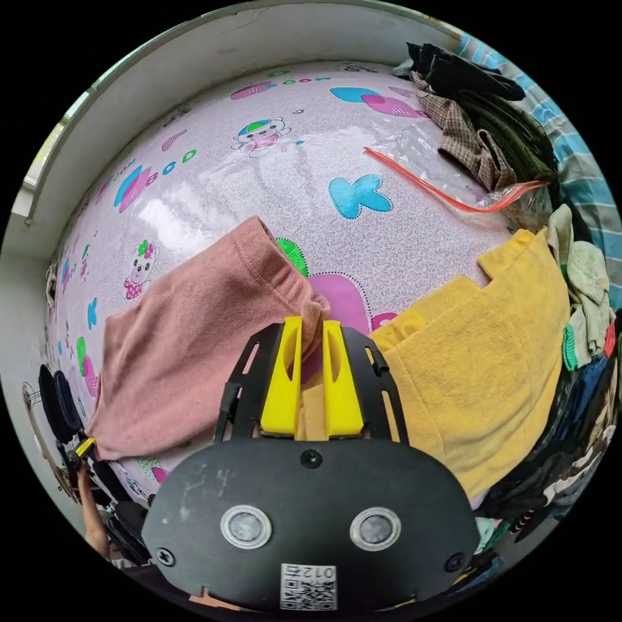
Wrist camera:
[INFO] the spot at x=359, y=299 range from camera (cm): 19.9
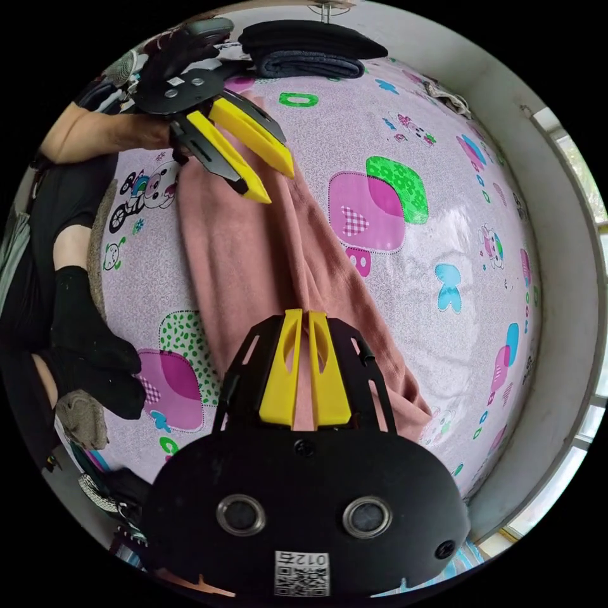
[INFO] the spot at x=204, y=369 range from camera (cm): 22.6
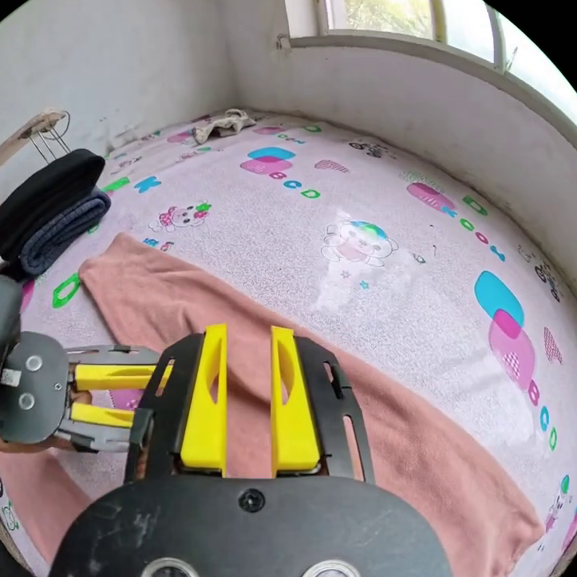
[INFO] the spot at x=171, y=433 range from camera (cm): 5.3
